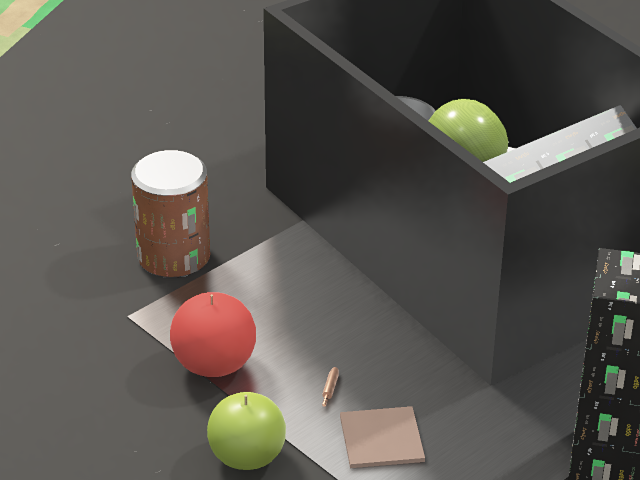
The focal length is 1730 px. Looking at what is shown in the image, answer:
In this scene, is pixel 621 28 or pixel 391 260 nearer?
pixel 391 260

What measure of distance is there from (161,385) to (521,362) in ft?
1.105

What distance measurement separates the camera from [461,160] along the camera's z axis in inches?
59.59

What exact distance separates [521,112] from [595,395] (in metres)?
0.482

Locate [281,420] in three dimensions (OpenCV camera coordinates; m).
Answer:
(-0.033, 0.157, 1.502)

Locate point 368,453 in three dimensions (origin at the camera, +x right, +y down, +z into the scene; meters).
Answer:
(0.043, 0.189, 1.527)

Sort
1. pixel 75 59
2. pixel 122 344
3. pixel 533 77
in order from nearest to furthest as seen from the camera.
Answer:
1. pixel 122 344
2. pixel 533 77
3. pixel 75 59

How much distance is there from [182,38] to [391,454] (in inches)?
29.71

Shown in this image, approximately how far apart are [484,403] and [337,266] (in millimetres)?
241

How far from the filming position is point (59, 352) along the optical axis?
5.385ft

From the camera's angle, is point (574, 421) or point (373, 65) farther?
point (373, 65)

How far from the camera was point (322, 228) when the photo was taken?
1777 mm

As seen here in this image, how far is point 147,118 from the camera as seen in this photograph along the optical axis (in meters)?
1.960

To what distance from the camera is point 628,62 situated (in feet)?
5.470

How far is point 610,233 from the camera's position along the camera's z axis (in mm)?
1592

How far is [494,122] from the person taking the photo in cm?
162.5

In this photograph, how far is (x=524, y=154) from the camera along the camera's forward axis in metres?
1.609

